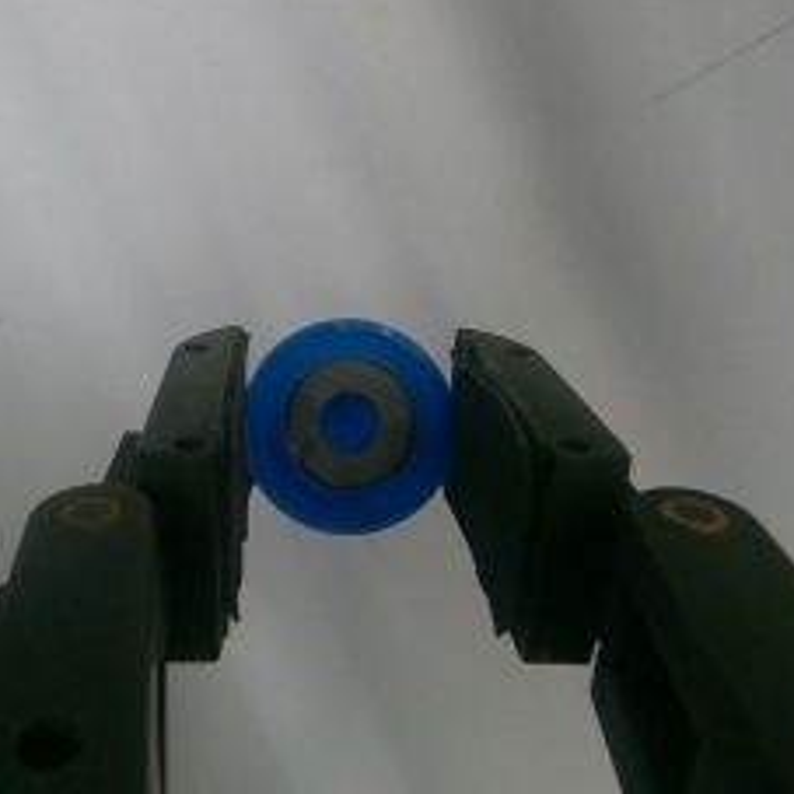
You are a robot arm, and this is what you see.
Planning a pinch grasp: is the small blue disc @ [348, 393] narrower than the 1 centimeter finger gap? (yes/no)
no
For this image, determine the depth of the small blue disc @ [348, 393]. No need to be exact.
4 inches
